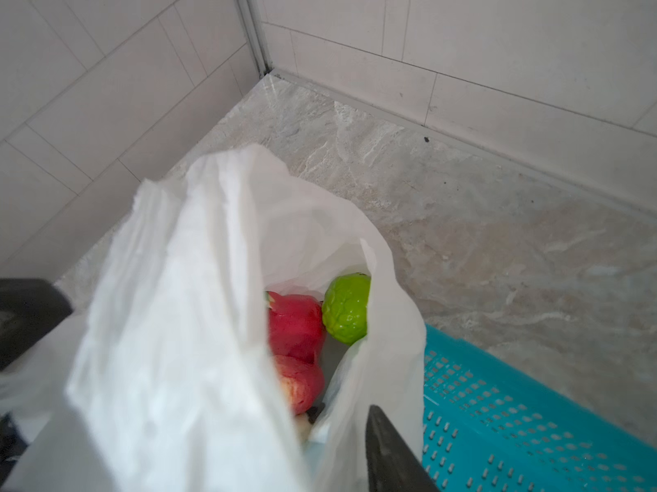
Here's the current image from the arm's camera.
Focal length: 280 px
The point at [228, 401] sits 6.8 centimetres from the camera.
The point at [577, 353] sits 32.6 centimetres from the camera.
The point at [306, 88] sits 58.4 centimetres from the camera.
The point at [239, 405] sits 6.8 centimetres from the camera.
